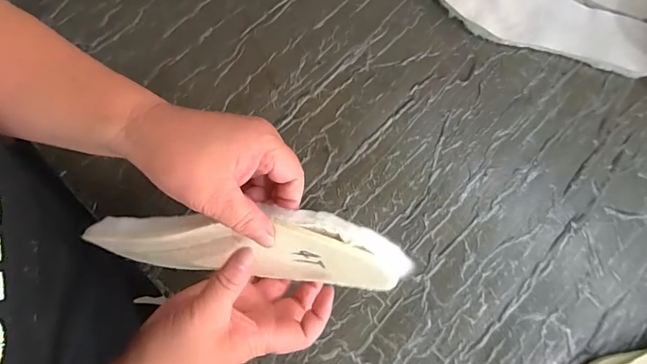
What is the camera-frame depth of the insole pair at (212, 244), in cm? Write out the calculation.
Opposite edges: (89, 227), (413, 262)
Actual size across the line of sight: about 25.2 cm
Size in the image = sqrt((413 - 89)^2 + (262 - 227)^2) = 326 px
Focal length: about 410 px
Depth = focal length * actual size / size in the image = 410 * 25.2 / 326 = 31.7 cm
